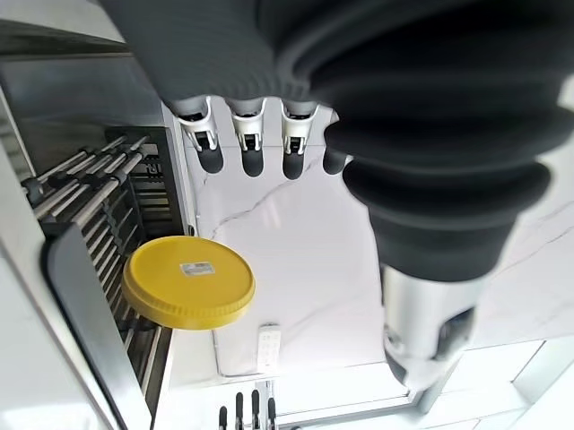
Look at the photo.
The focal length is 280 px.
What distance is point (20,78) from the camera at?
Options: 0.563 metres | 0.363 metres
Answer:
0.363 metres
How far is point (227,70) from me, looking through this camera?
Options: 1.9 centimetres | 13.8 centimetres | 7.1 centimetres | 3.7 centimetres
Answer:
7.1 centimetres
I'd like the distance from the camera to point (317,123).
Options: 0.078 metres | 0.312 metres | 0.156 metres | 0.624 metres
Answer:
0.624 metres
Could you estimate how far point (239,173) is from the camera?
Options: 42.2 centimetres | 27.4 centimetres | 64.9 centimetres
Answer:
64.9 centimetres
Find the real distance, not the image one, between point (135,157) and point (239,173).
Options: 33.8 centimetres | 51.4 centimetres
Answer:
33.8 centimetres
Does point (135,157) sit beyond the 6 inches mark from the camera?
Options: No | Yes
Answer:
Yes
